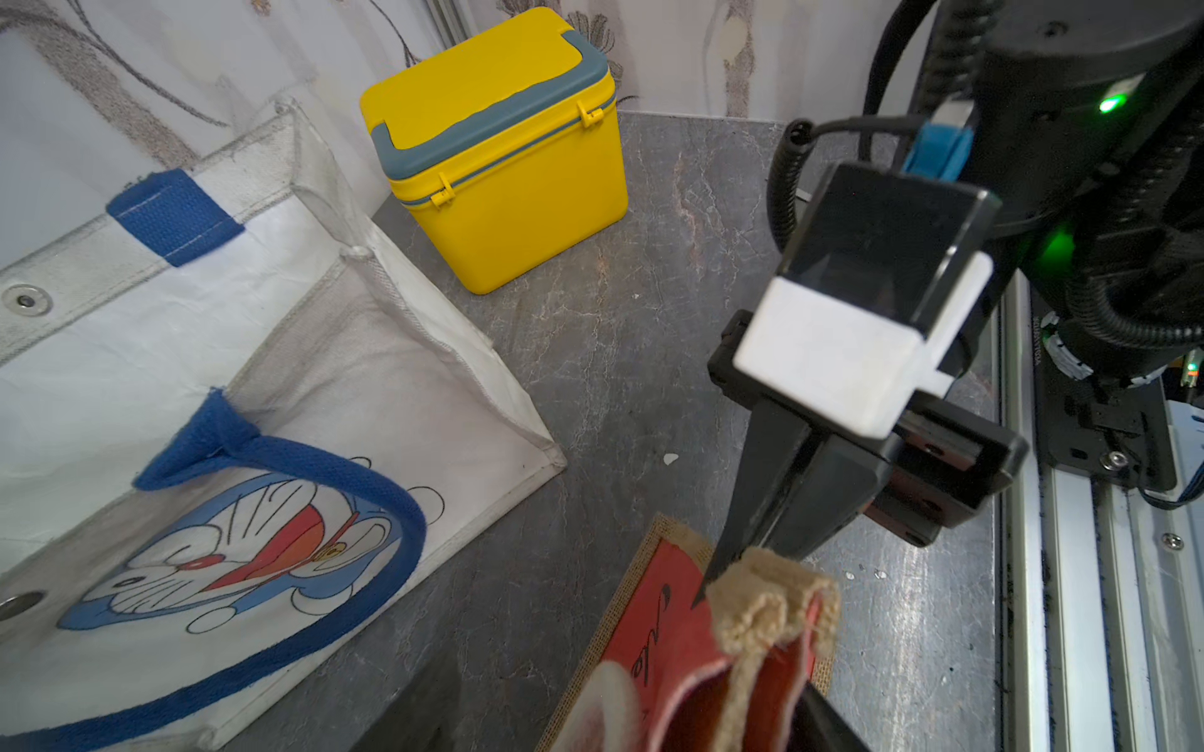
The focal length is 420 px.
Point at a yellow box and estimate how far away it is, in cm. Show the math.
Pixel: (495, 123)
Opposite edges: (403, 203), (615, 98)
Size in pixels = sqrt((615 - 403)^2 + (203 - 98)^2) = 237 px
True size ≈ 19.3 cm
Depth = focal length * true size / size in pixels = 420 * 19.3 / 237 = 34.2 cm
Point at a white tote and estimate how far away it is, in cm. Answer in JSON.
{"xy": [207, 581], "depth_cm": 22.0}
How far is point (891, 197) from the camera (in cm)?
10.0
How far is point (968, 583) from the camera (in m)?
0.273
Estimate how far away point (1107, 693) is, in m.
0.240
